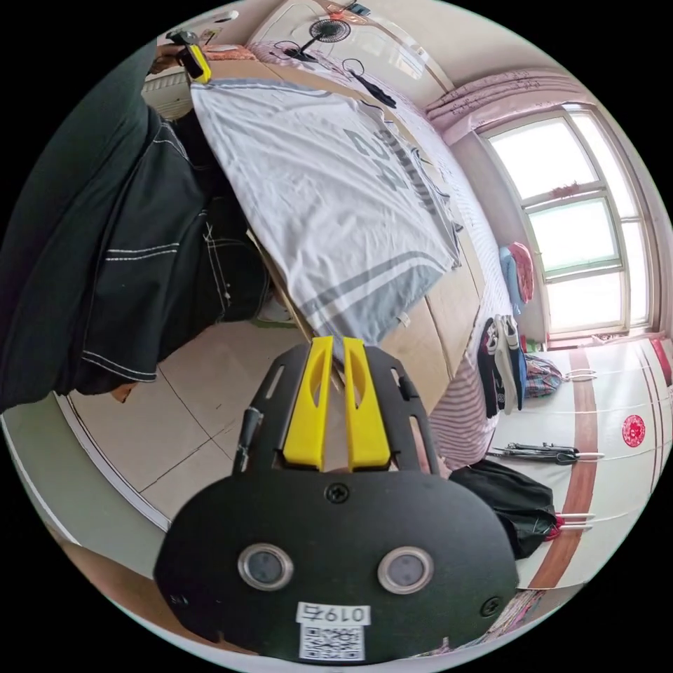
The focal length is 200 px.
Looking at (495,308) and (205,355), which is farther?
(495,308)

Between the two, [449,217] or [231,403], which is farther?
[231,403]

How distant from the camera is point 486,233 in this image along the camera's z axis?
3.918 ft

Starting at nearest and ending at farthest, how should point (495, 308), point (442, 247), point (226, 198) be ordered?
1. point (226, 198)
2. point (442, 247)
3. point (495, 308)

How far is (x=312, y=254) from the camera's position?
0.738 ft

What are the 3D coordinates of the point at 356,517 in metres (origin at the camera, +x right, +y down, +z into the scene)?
(0.004, 0.044, 0.038)

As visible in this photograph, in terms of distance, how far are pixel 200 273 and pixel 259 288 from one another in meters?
0.09

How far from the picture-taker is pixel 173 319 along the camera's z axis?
176 mm

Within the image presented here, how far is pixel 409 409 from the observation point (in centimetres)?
7.5

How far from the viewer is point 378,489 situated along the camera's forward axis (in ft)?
0.15

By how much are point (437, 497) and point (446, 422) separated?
882 millimetres

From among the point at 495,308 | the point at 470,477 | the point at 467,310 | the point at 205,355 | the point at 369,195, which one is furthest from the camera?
the point at 470,477

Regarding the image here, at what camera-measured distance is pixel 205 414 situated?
2.068ft

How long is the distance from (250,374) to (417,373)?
2.130 feet

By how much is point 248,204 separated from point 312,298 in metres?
0.14

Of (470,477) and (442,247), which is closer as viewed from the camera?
(442,247)

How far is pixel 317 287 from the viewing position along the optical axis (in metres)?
0.23

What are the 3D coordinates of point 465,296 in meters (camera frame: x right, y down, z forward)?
(0.399, -0.147, 0.541)

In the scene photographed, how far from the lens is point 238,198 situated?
17.5cm

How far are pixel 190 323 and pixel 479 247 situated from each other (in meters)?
1.34

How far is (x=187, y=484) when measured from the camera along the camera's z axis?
1.772ft

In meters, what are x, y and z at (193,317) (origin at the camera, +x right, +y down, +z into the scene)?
(-0.180, -0.032, 0.205)

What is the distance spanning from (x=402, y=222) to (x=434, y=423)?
0.82m
